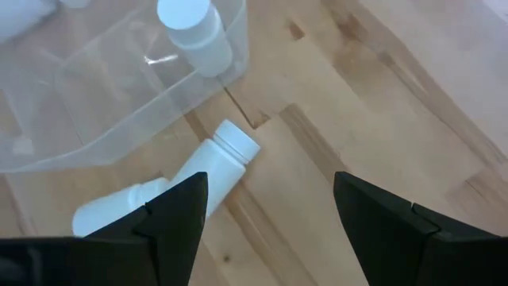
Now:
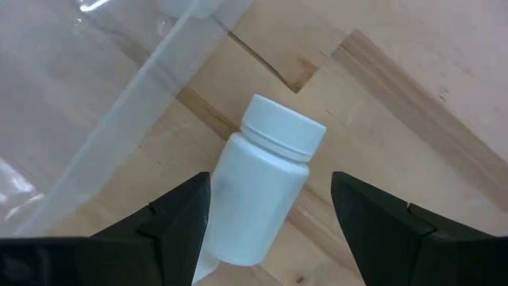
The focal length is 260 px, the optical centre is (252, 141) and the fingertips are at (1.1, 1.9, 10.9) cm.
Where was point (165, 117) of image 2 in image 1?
[173, 125]
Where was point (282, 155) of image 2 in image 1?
[231, 153]
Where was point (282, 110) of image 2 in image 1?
[237, 130]
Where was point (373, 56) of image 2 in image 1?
[302, 119]
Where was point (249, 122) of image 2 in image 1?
[218, 133]
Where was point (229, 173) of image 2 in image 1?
[198, 159]
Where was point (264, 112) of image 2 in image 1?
[228, 129]
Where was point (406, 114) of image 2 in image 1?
[316, 157]
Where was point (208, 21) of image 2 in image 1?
[213, 79]
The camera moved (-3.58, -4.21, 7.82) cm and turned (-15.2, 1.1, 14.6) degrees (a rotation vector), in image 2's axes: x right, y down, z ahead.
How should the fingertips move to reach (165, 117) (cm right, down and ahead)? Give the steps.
In image 1: (173, 125)
Lens distortion: small
With the camera's turn undone = (173, 125) rotated by (15.2, -1.1, -14.6) degrees = (153, 76)
Shift in y = 76 - 117 = -41 px
Pixels from centre = 76 - 141 = -65 px
Depth = (focal length × move down - pixels from centre × move ahead) / shift = (260 × (-4.21) - (-65) × 7.82) / (-41) = (-1094.6 - (-508.3)) / (-41) = -586.3 / (-41) = 14.3 cm
Right of the camera = (x - centre x) × depth / focal length = (165 - 252) × 14.3 / 260 = -4.8 cm
Down from the camera = (y - centre y) × depth / focal length = (117 - 141) × 14.3 / 260 = -1.3 cm
From the fingertips = (right, down, depth) - fingertips = (-4.8, -1.3, 14.3) - (1.1, 1.9, 10.9) = (-5.9, -3.2, 3.4) cm
If I closed now, would that point be between the fingertips? no
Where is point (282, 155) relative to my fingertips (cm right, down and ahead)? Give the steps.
In image 1: (231, 153)
Lens distortion: small
With the camera's turn undone = (231, 153) rotated by (15.2, -1.1, -14.6) degrees = (220, 90)
Shift in y = 90 - 155 = -65 px
Pixels from centre = 90 - 141 = -51 px
Depth = (focal length × move down - pixels from centre × move ahead) / shift = (260 × (-4.21) - (-51) × 7.82) / (-65) = (-1094.6 - (-398.82)) / (-65) = -695.78 / (-65) = 10.7 cm
Right of the camera = (x - centre x) × depth / focal length = (282 - 252) × 10.7 / 260 = 1.2 cm
Down from the camera = (y - centre y) × depth / focal length = (155 - 141) × 10.7 / 260 = 0.6 cm
From the fingertips = (right, down, depth) - fingertips = (1.2, 0.6, 10.7) - (1.1, 1.9, 10.9) = (0.1, -1.3, -0.2) cm
If I closed now, would that point be between the fingertips? maybe
